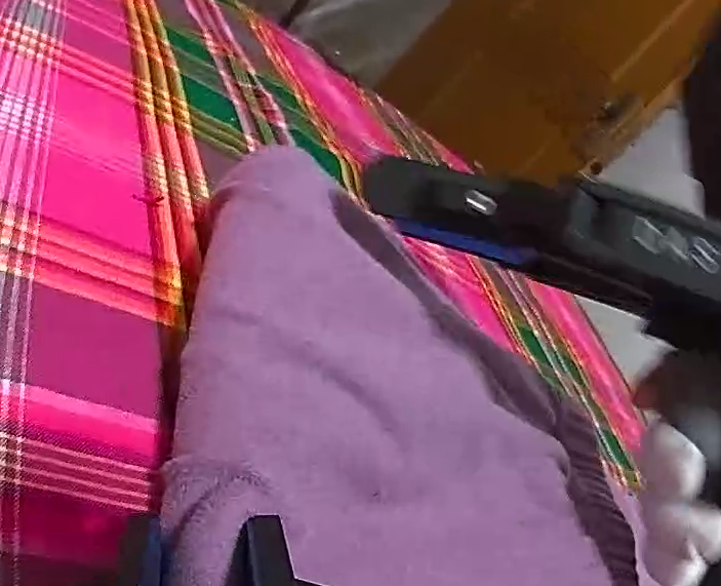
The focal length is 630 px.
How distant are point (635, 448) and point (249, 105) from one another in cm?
42.2

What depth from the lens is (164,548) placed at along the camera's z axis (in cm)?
11.5

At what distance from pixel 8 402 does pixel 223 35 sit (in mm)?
402

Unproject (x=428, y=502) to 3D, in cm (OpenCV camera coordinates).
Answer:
(2.3, 6.3, 18.8)

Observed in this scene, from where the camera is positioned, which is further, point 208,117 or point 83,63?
point 208,117

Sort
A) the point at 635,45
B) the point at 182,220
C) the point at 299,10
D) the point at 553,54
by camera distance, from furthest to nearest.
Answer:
the point at 299,10
the point at 553,54
the point at 635,45
the point at 182,220

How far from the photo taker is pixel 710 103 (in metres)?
0.20

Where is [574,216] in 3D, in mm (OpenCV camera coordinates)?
(53, -19, 148)

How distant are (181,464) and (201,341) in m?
0.04

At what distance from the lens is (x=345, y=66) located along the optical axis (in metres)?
2.07

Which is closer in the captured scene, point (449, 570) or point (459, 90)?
point (449, 570)

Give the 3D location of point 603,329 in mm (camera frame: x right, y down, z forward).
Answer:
(548, 68, 1346)

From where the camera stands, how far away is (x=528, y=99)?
4.744 feet

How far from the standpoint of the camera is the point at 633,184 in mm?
1427

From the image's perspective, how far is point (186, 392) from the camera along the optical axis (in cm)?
15.3

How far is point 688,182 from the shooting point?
1.30 meters

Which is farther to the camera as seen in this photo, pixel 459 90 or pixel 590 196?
pixel 459 90

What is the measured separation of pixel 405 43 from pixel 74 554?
2.18m

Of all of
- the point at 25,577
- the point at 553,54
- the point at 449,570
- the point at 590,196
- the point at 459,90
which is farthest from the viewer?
the point at 459,90

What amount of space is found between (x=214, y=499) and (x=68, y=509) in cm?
3.1

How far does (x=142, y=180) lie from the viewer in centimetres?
22.3

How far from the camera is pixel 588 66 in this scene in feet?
4.35

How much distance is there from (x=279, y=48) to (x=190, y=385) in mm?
464
